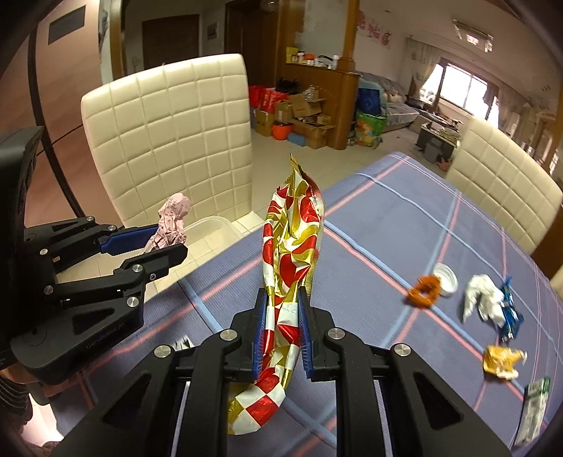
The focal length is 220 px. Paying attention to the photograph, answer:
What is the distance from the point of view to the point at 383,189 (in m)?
0.327

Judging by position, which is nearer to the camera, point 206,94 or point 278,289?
point 278,289

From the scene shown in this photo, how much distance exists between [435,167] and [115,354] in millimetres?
3205

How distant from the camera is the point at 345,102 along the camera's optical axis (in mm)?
1749

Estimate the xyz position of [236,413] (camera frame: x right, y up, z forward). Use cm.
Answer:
(-2.0, -7.8, 7.2)

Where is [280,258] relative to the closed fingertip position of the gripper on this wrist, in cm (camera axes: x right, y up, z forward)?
(-0.2, 2.5, 0.1)

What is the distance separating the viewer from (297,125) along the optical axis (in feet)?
6.678

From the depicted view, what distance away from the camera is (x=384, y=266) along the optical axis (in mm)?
224

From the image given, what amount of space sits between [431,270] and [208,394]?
10.75 inches

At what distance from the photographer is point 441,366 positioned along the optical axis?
0.470 ft

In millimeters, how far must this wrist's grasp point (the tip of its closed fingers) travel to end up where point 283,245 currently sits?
33

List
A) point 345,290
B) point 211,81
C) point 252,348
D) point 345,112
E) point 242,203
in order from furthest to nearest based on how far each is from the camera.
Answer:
1. point 345,112
2. point 242,203
3. point 211,81
4. point 345,290
5. point 252,348

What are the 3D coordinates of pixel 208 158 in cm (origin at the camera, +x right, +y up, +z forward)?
(-18.0, 19.8, 48.4)

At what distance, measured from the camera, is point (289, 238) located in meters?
0.139

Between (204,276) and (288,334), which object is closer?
(288,334)

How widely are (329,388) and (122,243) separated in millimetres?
197

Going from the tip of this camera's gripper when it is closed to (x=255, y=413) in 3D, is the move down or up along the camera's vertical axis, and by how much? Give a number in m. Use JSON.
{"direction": "down", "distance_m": 0.040}

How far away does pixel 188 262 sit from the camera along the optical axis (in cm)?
56.6

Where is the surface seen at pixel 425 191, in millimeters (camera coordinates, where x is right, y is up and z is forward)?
(276, 91, 342)

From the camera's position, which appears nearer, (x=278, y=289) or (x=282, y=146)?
(x=278, y=289)

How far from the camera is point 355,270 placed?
0.721 feet

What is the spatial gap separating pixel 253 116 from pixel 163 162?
90.28 inches

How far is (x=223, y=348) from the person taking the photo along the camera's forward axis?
68 millimetres

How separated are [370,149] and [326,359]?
2.655 m

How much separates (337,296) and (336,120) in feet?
7.178

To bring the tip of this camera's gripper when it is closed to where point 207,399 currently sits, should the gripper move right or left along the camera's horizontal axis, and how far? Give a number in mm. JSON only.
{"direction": "left", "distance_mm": 21}

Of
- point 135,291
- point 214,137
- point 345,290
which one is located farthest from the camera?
point 214,137
